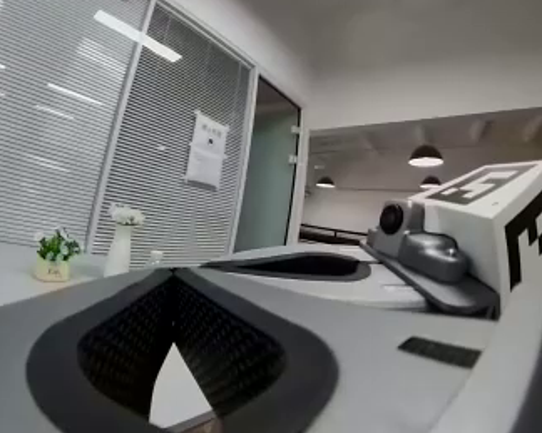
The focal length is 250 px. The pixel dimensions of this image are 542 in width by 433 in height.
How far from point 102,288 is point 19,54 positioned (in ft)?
4.618

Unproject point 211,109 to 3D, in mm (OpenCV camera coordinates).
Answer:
(-412, -791, 1738)

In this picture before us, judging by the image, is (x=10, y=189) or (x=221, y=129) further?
(x=221, y=129)

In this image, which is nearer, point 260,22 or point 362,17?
point 260,22

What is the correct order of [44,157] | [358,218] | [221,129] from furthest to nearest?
1. [358,218]
2. [221,129]
3. [44,157]

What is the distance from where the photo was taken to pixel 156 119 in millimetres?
1351

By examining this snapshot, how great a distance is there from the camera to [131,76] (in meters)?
1.127

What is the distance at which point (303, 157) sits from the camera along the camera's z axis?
2995 millimetres

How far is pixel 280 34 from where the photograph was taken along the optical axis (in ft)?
7.891

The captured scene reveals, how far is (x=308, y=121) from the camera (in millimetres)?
3017

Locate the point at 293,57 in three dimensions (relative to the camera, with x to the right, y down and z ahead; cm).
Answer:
(37.6, -179.8, 265.9)

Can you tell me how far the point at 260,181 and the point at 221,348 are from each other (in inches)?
101.95

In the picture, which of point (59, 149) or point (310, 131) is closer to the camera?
point (59, 149)

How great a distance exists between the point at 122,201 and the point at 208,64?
122.9cm

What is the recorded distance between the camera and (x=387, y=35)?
8.176 feet

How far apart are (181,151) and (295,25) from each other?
2.425 m

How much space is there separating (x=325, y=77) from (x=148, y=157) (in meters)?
2.522

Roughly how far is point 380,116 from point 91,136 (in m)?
2.668

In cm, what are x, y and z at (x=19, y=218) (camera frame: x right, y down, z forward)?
(-112.4, 9.6, 80.7)

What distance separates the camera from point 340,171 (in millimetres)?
5206

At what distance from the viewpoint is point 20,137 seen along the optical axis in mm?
731

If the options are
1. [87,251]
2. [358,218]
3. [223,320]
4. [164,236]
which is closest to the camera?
[223,320]

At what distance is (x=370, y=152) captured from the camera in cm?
493.3
